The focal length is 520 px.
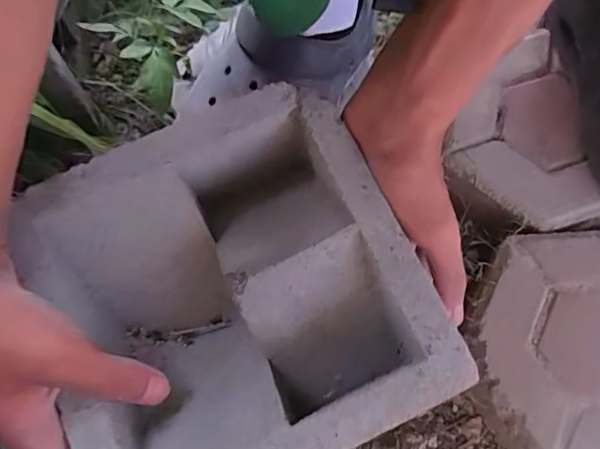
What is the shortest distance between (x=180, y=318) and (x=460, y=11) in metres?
0.238

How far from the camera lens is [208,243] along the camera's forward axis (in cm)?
31.9

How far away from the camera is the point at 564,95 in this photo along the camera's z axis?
47.1 cm

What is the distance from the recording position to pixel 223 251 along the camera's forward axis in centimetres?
31.1

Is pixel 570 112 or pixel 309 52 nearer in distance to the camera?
pixel 309 52

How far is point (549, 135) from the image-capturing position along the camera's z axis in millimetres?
471

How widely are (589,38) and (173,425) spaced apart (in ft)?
1.496

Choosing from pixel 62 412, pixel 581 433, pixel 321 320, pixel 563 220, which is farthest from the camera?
pixel 563 220

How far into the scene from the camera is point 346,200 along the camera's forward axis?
288 millimetres

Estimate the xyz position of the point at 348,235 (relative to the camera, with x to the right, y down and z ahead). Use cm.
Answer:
(2.7, 0.6, 28.1)

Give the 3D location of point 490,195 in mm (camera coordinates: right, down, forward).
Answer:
(175, -26, 471)

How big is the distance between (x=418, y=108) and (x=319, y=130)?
58 millimetres

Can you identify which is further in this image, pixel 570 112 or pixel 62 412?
pixel 570 112

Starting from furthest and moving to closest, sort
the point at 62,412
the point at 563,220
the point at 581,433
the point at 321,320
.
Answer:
1. the point at 563,220
2. the point at 581,433
3. the point at 321,320
4. the point at 62,412

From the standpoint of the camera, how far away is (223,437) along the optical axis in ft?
0.840

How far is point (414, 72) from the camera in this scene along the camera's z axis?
280 millimetres

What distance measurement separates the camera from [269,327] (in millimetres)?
289

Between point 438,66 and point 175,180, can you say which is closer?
point 438,66

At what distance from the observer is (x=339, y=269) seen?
11.26 inches

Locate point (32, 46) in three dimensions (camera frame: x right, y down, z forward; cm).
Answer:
(-13.5, -8.9, 28.3)

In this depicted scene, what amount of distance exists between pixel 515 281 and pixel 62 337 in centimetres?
34.6

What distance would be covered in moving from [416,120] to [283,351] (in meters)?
0.149

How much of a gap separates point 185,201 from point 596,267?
34.9 centimetres
